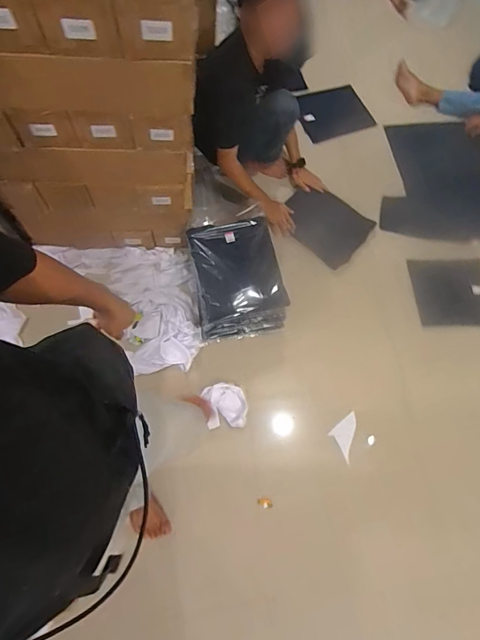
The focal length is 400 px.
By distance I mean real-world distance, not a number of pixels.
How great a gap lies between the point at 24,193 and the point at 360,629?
1753 millimetres

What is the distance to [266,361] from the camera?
151.3 centimetres

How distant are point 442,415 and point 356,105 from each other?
58.05 inches

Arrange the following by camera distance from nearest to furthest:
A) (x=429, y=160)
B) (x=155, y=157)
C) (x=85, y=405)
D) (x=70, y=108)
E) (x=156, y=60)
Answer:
(x=85, y=405) < (x=156, y=60) < (x=70, y=108) < (x=155, y=157) < (x=429, y=160)

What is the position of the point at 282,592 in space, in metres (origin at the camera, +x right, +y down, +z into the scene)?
(0.133, 0.855, 1.391)

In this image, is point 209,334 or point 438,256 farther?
point 438,256

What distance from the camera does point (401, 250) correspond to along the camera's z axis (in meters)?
1.72

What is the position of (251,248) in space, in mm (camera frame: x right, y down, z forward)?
(39, -269, 1437)

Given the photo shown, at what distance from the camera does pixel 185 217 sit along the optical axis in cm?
141.2

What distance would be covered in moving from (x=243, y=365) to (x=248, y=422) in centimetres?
20.3

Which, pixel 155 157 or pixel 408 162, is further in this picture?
pixel 408 162

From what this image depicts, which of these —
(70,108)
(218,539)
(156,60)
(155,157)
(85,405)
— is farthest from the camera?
(218,539)

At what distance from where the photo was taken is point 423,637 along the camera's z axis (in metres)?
1.40

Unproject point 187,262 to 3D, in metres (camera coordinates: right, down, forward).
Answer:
(-0.223, -0.252, 1.656)

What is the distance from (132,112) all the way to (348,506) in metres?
1.41

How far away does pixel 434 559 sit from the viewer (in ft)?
4.72

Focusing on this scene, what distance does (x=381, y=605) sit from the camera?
4.591ft

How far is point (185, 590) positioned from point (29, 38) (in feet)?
5.20

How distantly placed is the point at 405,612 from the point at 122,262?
1.55 meters

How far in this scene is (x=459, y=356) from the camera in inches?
63.72

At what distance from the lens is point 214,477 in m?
1.48

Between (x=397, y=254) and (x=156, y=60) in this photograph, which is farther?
(x=397, y=254)

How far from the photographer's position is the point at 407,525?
1.46 metres
